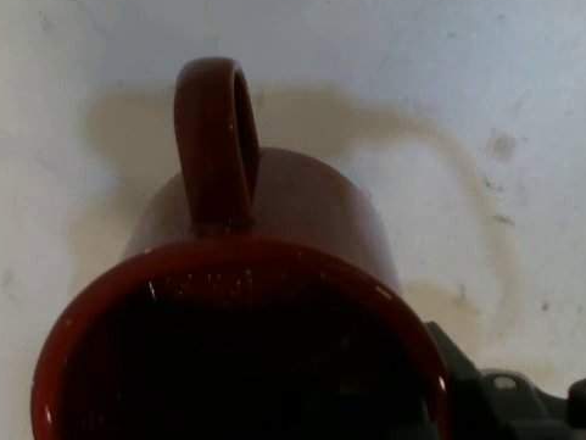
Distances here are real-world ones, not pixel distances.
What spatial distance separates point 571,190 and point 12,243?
219 mm

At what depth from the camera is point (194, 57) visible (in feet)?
0.918

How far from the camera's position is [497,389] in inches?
5.55

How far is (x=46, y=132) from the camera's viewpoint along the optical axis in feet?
0.951

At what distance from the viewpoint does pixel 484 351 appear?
0.956ft

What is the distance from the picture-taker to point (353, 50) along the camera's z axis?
0.909 feet

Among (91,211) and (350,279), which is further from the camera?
(91,211)

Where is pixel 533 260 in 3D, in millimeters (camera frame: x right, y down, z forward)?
(92, 16, 285)

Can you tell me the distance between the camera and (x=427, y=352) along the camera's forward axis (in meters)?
0.144

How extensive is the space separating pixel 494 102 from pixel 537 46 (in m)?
0.024

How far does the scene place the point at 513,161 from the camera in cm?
28.0

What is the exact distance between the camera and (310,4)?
0.903ft

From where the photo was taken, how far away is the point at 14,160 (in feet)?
0.958

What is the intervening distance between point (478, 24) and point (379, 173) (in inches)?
2.53

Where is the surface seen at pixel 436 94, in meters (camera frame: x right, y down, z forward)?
(0.054, -0.047, 0.277)

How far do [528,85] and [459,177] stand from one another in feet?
0.134

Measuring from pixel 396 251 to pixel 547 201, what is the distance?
59 mm

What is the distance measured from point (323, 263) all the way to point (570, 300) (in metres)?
0.182

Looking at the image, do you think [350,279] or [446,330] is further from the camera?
[446,330]

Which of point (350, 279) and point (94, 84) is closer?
point (350, 279)

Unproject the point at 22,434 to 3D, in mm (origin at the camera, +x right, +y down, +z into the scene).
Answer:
(-115, 91, 312)
